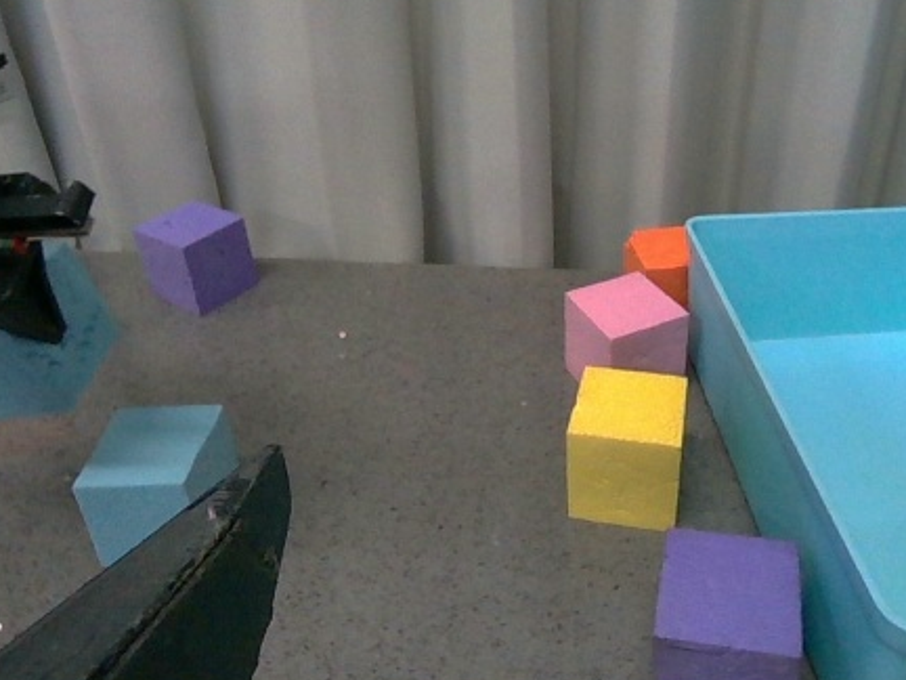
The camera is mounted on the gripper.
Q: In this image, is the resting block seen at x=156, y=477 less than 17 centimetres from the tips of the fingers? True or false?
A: False
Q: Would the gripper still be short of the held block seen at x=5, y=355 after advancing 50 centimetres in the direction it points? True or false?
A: False
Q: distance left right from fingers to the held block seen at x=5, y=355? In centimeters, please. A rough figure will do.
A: Left: 25 centimetres
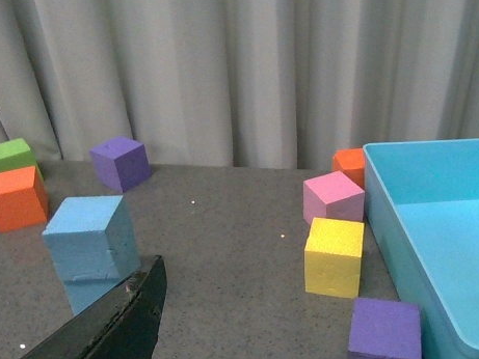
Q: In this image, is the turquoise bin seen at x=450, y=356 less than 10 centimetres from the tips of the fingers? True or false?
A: False
